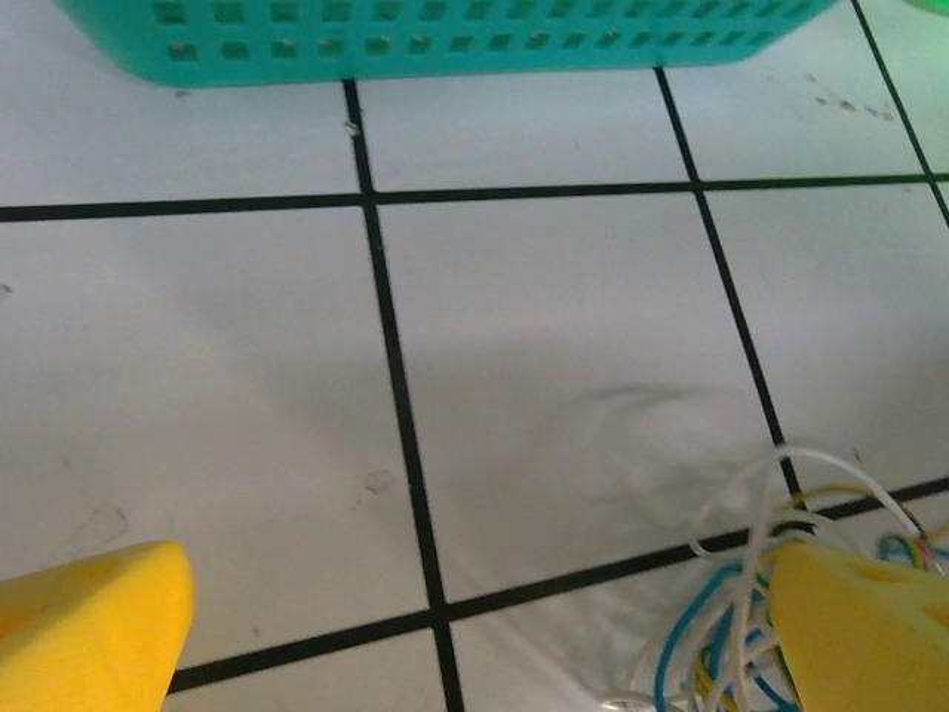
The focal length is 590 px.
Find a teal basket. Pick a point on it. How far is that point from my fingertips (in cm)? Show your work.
Where the fingertips would meet: pixel (480, 573), depth ≈ 9.4 cm
Teal basket: pixel (183, 43), depth ≈ 12.1 cm
Ahead = object depth - fingertip depth = 12.1 - 9.4 = 2.7 cm
Right of the fingertips ≈ -6.2 cm
Down from the fingertips ≈ -10.0 cm
Straight-line distance = √(ahead² + right² + down²) = √(2.7² + (-6.2)² + (-10.0)²) = 12.1 cm
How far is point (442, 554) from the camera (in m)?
0.129
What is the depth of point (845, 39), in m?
0.216
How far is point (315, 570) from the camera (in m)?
0.121
